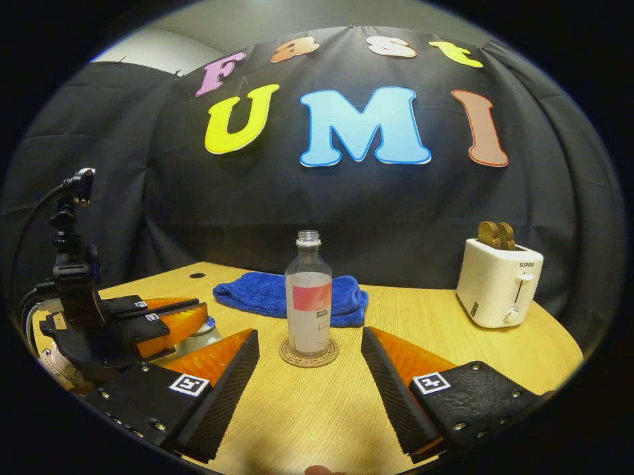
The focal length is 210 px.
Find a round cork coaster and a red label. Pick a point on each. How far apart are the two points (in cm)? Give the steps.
Round cork coaster: pixel (300, 361), depth ~ 24.1 cm
Red label: pixel (312, 297), depth ~ 23.0 cm
Difference across the image ~ 11.1 cm
Depth difference = 24.1 - 23.0 = 1.1 cm
Total distance = sqrt(difference across the image**2 + depth difference**2) = sqrt(11.1**2 + 1.1**2) = 11.2 cm
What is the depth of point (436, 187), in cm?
42.5
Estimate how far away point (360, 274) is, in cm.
53.8
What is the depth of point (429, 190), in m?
0.434
